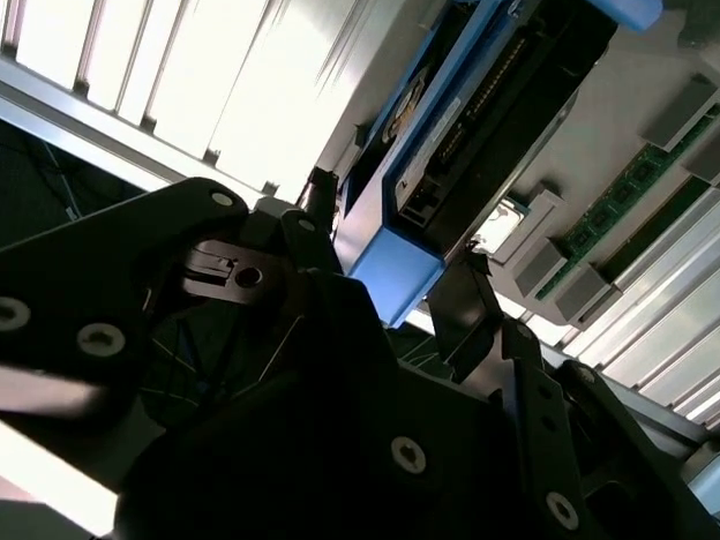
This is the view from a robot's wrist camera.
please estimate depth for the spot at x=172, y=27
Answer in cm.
23.9 centimetres.
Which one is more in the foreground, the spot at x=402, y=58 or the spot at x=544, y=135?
The spot at x=544, y=135.
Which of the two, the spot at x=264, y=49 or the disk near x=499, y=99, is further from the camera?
The spot at x=264, y=49.
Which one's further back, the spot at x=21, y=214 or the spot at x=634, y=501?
The spot at x=21, y=214.
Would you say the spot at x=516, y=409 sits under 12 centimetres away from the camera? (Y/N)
Y.
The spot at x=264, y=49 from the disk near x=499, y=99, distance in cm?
17.5 centimetres.
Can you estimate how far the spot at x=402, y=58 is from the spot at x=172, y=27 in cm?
12.3 centimetres.
